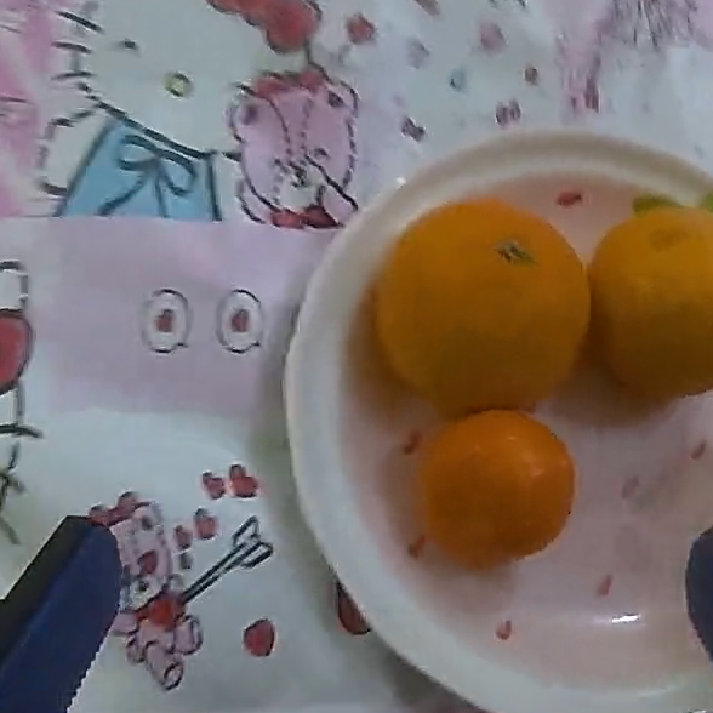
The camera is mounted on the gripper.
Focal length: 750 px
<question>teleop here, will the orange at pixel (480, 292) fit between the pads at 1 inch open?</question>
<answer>no</answer>
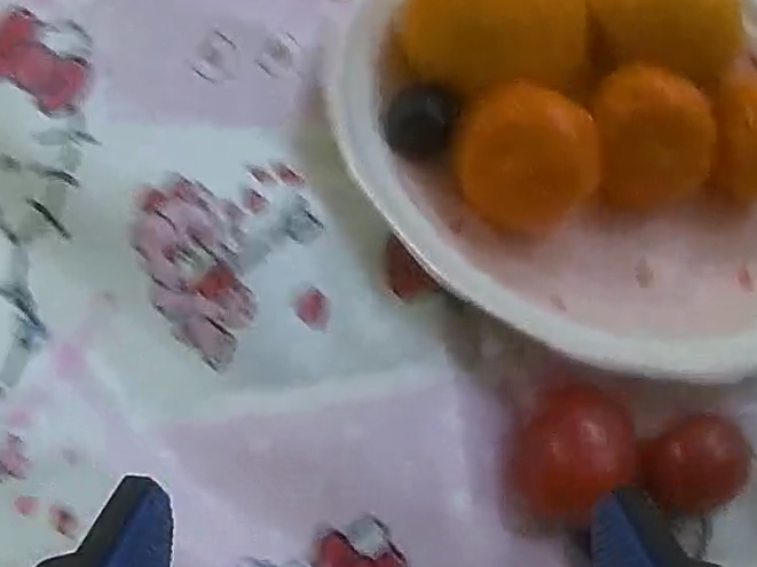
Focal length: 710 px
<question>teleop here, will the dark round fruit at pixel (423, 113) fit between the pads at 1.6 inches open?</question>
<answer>yes</answer>
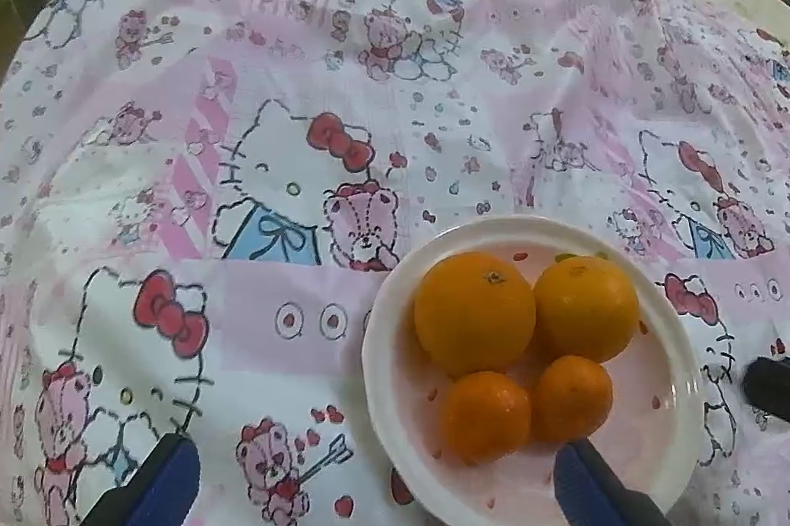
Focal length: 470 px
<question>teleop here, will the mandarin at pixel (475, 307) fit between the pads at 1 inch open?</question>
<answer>no</answer>
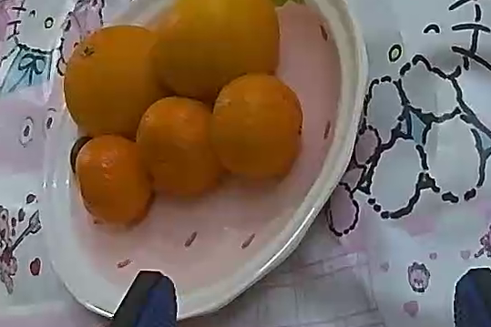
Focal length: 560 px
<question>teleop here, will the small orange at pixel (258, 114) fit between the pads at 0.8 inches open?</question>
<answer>no</answer>
